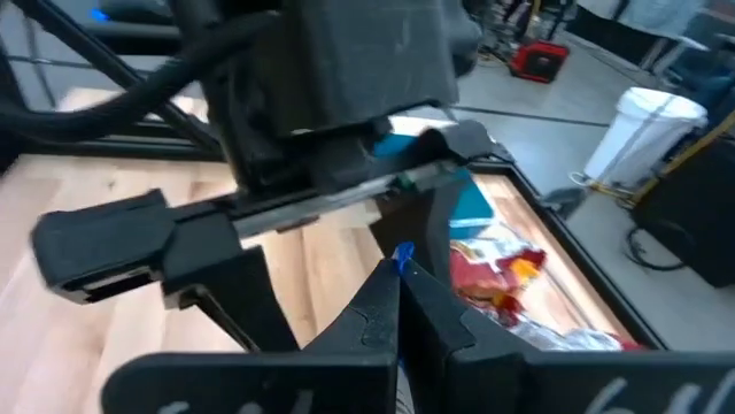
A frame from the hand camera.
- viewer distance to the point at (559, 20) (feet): 13
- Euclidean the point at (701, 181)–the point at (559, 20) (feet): 9
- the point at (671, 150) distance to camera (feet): 8
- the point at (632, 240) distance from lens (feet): 7
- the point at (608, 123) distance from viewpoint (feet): 11
